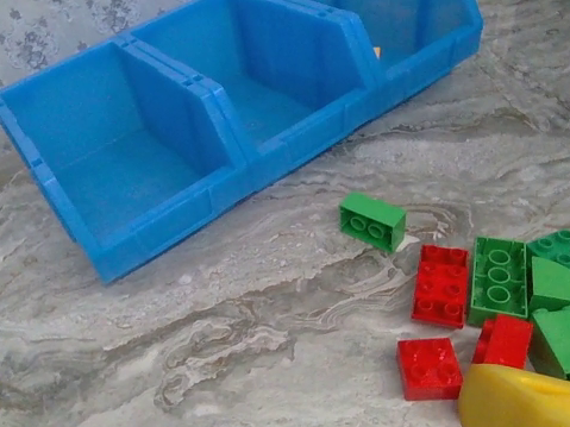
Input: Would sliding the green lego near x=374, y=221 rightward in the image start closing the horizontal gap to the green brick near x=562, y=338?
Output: yes
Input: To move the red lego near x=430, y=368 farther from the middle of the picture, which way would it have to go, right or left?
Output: right
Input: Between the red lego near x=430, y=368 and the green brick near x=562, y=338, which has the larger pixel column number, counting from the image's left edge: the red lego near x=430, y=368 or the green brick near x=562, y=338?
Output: the green brick
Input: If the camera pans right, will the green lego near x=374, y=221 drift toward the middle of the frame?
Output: yes
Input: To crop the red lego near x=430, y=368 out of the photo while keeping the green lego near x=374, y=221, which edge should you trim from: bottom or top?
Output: bottom
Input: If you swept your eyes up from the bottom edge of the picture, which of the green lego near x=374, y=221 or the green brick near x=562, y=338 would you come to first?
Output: the green brick
